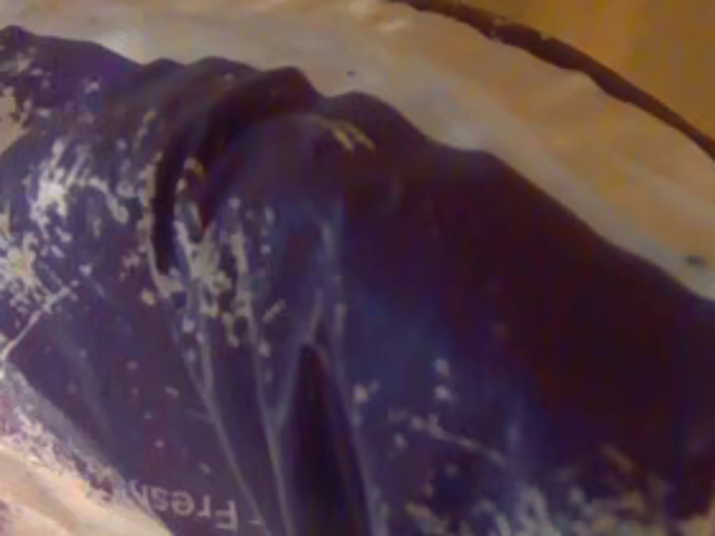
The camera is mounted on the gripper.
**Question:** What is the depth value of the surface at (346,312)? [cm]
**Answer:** approx. 7.3 cm

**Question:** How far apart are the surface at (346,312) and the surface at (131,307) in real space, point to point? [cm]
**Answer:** approx. 3.1 cm

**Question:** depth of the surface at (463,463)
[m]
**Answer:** approx. 0.064 m

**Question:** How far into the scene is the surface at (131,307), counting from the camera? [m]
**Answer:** approx. 0.093 m

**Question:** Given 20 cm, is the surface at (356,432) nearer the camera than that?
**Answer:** yep

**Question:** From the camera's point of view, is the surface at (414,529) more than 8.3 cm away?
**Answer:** nope

